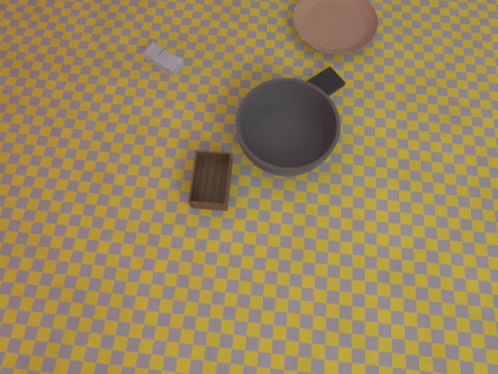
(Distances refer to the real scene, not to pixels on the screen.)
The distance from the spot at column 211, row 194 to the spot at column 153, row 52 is 25 cm.
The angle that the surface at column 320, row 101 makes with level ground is 83 degrees.
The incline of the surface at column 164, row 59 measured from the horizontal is 1 degree.
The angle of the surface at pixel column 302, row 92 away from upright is 9 degrees.
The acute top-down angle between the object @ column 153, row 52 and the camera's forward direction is 55 degrees.
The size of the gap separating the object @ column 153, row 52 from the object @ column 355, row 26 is 19 cm.
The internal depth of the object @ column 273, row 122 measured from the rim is 4 cm.
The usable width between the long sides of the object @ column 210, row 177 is 4 cm.
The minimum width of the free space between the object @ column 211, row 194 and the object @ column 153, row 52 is 14 cm.
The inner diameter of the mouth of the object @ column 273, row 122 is 13 cm.
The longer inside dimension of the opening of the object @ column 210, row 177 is 7 cm.
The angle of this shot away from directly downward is 19 degrees.
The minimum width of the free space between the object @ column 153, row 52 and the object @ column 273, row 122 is 13 cm.
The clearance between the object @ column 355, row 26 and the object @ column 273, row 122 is 8 cm.
